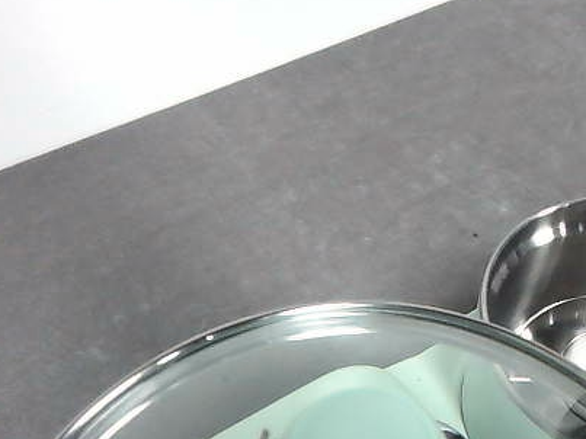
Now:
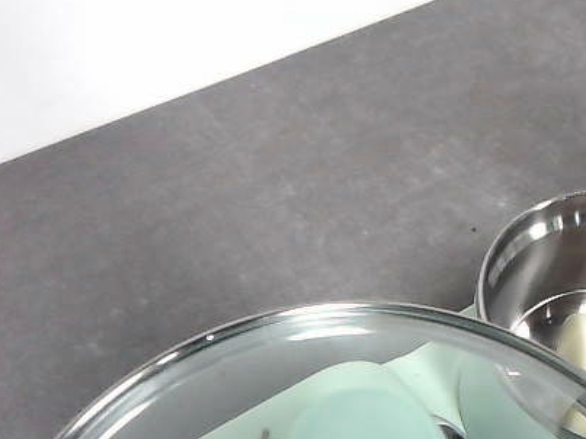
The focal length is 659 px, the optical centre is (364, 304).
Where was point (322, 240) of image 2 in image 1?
[323, 246]
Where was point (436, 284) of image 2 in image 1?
[438, 289]
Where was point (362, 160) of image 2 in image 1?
[364, 166]
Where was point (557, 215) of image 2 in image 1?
[560, 222]
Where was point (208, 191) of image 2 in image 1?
[210, 196]
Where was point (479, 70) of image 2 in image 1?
[480, 76]
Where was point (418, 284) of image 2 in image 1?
[419, 289]
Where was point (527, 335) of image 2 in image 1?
[529, 338]
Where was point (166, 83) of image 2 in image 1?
[168, 89]
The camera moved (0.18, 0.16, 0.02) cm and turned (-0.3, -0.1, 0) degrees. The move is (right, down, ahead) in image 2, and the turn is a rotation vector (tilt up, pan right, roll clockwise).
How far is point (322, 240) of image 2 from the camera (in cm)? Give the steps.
Same point in image 1: (323, 246)
Lens distortion: small
With the camera's turn undone = (323, 246) rotated by (0.3, 0.1, 0) degrees = (324, 243)
Disparity in y = 243 - 240 = 3 px, too small to triangulate
Depth: about 51.3 cm
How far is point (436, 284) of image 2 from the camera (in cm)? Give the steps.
Same point in image 1: (438, 289)
Lens distortion: small
With the camera's turn undone = (438, 289) rotated by (0.3, 0.1, 0) degrees = (439, 286)
Disparity in x = 439 - 436 = 3 px, too small to triangulate
Depth: about 48.8 cm
